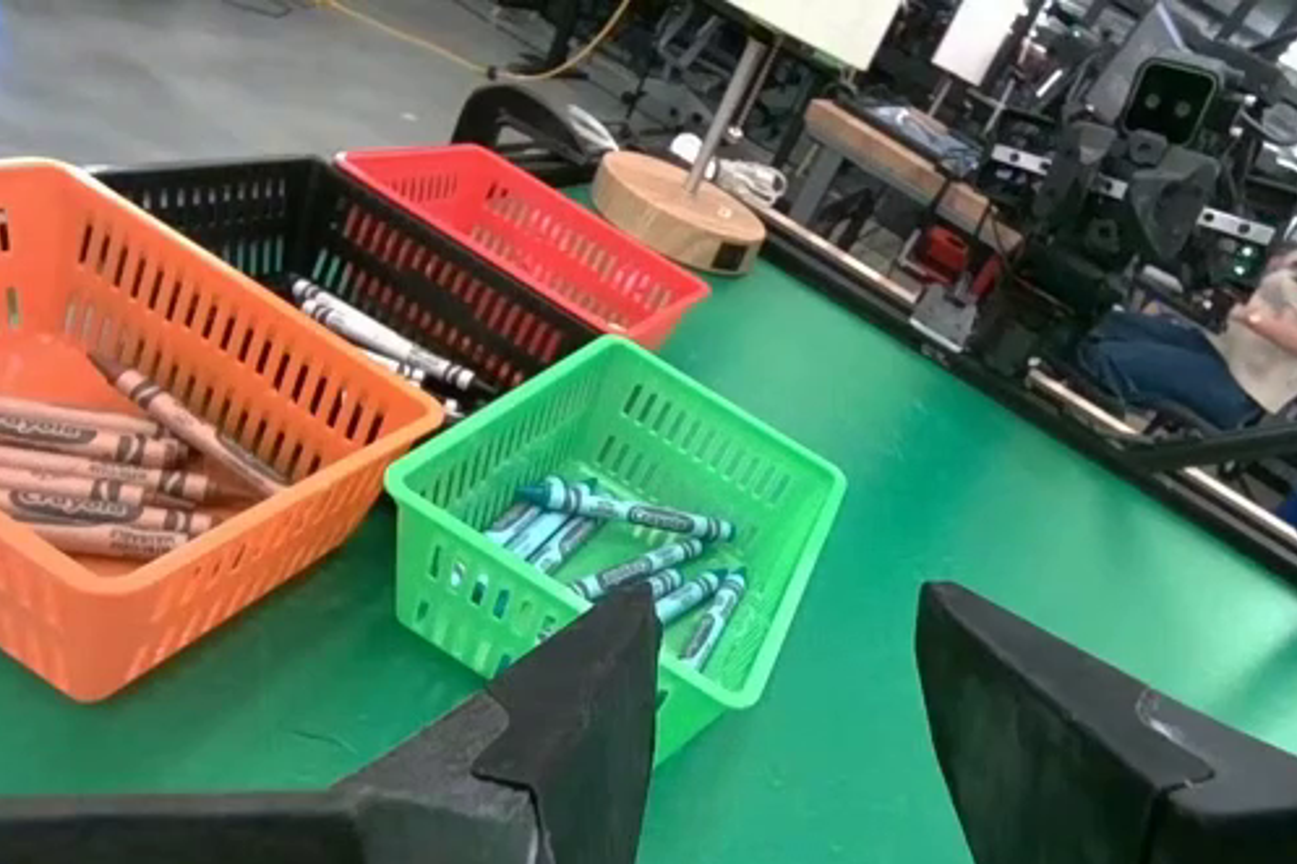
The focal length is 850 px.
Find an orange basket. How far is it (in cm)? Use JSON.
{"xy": [126, 586], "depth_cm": 17.0}
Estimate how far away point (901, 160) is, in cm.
181.5
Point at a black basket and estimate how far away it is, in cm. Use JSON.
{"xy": [233, 225], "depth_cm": 34.1}
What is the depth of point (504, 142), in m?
0.656
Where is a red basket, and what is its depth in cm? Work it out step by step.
Location: (494, 225)
Opposite edges: (399, 149), (674, 320)
Apparent size = √((674 - 399)² + (320 - 149)²) = 324 px
Actual size ≈ 16.3 cm
Distance = focal length × actual size / apparent size = 850 × 16.3 / 324 = 42.8 cm
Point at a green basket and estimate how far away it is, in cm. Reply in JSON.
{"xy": [494, 559], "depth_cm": 22.0}
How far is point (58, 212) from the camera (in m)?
0.269
